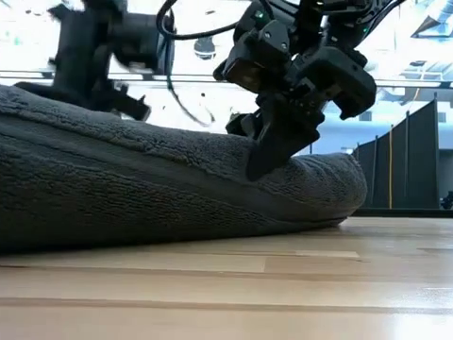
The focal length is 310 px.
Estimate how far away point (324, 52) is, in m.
0.235
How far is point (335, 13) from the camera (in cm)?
33.9
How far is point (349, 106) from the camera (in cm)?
27.3
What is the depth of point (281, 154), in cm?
28.4
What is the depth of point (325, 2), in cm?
33.0
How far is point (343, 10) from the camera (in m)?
0.336
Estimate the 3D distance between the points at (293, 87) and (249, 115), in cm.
5.2
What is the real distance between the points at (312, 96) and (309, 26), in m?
0.143
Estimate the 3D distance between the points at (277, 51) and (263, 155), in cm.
9.5
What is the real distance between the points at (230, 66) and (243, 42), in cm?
2.6
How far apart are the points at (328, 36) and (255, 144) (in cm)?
16.0
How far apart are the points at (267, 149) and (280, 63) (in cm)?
8.6
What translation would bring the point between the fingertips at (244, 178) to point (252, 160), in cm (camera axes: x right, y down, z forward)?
0.7, -1.7, -0.4
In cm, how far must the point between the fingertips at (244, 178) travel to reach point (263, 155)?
2.7
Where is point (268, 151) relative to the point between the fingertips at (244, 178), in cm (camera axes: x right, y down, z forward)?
2.1, -2.5, 0.2
